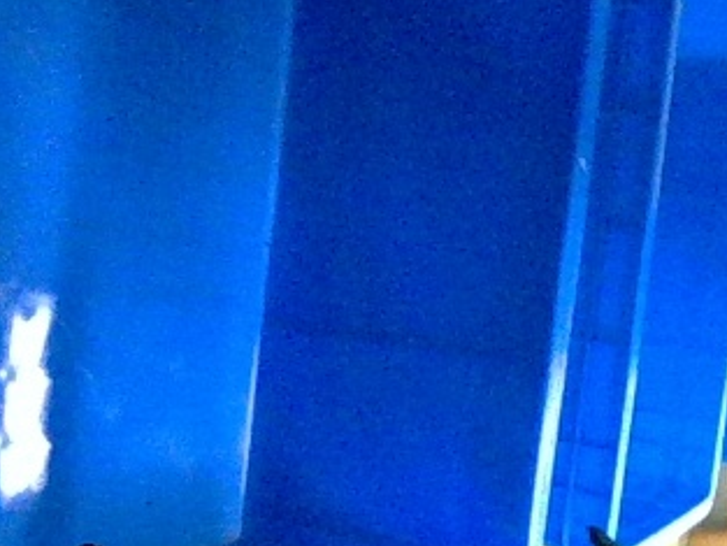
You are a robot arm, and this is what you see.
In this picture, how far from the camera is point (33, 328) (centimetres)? 37.3
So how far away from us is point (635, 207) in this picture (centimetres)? 57.2
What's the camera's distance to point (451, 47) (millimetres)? 447
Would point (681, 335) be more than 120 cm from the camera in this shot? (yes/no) no
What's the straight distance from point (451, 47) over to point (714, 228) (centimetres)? 45.4
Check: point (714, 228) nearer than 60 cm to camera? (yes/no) no
